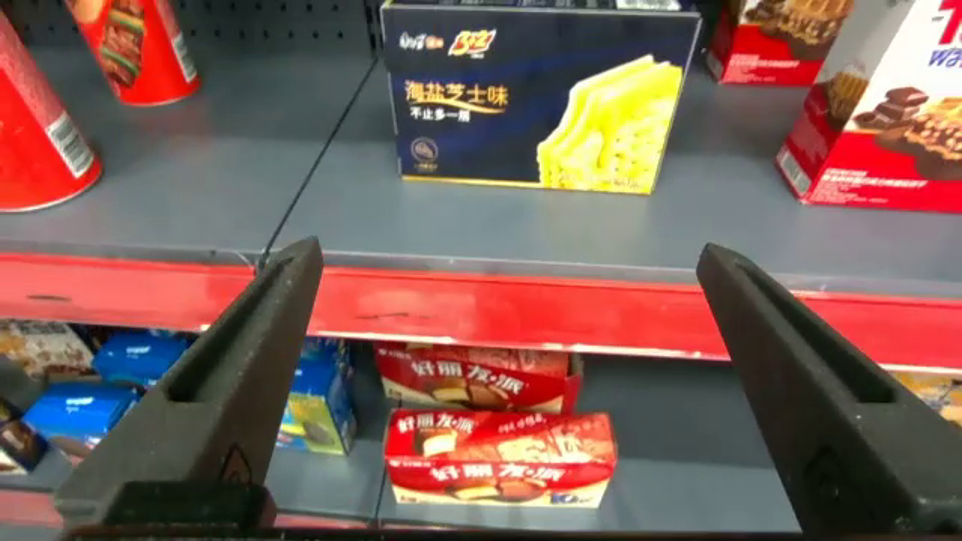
| object length the orange wafer box near [466, 457] (millimetres) | 238 |
